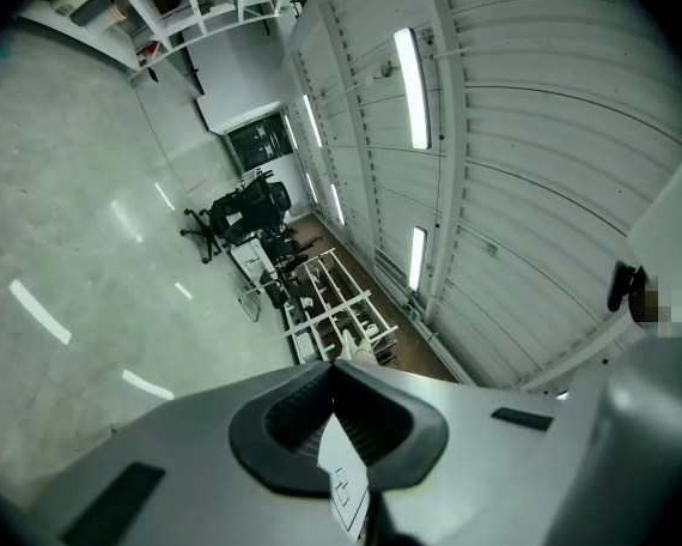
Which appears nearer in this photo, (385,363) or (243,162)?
(385,363)

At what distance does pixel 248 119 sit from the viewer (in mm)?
3850

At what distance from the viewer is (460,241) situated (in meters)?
2.182

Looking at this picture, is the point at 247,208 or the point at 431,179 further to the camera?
the point at 431,179

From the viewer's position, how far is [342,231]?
18.009ft

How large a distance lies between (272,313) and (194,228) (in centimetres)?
222.2

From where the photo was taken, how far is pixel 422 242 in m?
2.323

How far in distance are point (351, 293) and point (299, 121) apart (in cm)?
497.2

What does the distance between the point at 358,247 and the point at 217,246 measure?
418.8cm

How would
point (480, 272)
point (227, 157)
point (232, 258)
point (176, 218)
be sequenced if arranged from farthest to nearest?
point (227, 157) → point (232, 258) → point (480, 272) → point (176, 218)

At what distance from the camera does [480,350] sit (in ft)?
8.206

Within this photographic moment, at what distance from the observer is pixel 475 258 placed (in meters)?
2.051

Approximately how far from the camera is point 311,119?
3536 mm

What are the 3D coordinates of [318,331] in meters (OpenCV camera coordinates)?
(-0.514, 1.374, 4.115)

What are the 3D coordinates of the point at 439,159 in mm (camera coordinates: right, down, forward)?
(1179, -1333, 1811)

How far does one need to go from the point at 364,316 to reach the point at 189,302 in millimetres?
3443

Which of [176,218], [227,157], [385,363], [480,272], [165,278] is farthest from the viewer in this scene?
[227,157]

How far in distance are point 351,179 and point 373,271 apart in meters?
2.509

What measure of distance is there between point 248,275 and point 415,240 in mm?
2742

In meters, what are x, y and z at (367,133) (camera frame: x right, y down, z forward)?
(0.502, -2.451, 2.723)

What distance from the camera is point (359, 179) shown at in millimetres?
3796

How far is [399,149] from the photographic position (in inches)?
92.40

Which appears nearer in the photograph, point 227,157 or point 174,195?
point 174,195
